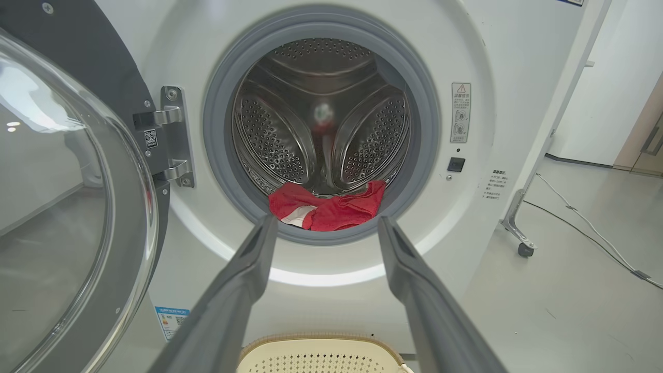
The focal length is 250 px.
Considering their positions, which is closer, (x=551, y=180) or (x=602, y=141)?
(x=551, y=180)

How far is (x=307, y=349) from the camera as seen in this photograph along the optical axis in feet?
1.483

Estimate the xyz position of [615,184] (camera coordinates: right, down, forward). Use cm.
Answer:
(260.3, -15.3, 220.0)

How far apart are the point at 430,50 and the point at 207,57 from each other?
0.267 meters

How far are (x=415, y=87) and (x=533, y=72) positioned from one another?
143 mm

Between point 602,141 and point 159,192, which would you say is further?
point 602,141

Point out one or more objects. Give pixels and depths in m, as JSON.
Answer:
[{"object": "white washing machine", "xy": [481, 46], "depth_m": 0.288}, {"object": "cream basket", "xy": [321, 357], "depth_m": 0.464}]

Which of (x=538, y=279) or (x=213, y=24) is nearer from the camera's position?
(x=213, y=24)

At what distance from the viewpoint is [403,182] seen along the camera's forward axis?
394mm

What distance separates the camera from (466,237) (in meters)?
0.404

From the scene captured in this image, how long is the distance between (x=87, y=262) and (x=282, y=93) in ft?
1.747

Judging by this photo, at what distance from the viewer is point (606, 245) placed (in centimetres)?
117.8

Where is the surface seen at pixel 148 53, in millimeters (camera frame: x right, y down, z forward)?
(-209, -169, 280)

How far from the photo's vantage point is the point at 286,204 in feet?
1.481

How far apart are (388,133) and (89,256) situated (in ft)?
2.098

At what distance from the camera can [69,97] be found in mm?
158

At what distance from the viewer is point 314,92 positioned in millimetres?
616

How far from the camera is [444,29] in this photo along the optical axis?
0.287 m
